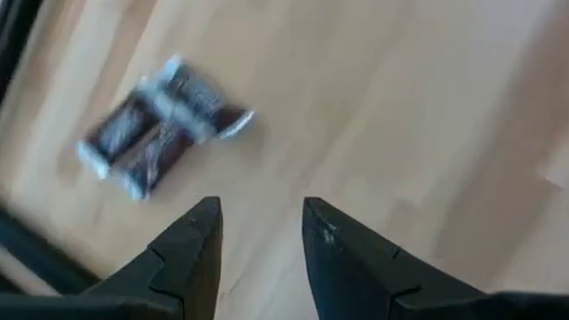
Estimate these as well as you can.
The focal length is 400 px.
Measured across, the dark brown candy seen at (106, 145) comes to one inch.
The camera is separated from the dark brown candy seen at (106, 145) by twelve inches.
